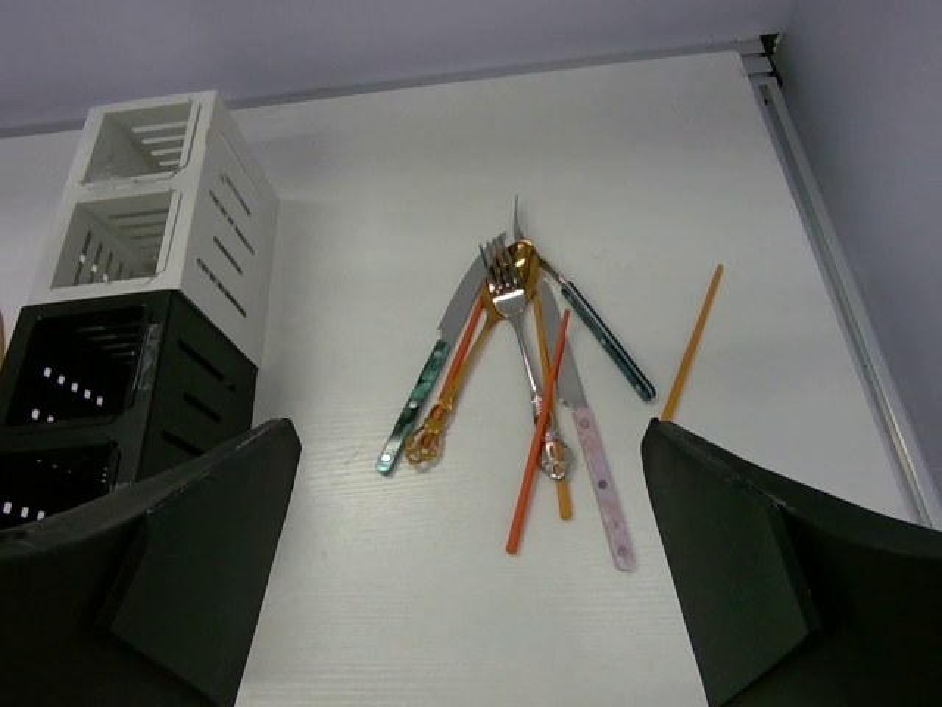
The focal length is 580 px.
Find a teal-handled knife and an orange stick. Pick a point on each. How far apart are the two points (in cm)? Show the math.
Teal-handled knife: pixel (462, 301), depth ≈ 48.7 cm
Orange stick: pixel (561, 339), depth ≈ 45.5 cm
Offset across the image ≈ 8.4 cm
Depth offset = 48.7 - 45.5 = 3.2 cm
Distance = √(offset across the image² + depth offset²) = √(8.4² + 3.2²) = 9.0 cm
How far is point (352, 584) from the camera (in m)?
0.400
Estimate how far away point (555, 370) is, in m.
0.446
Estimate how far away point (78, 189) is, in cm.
41.7
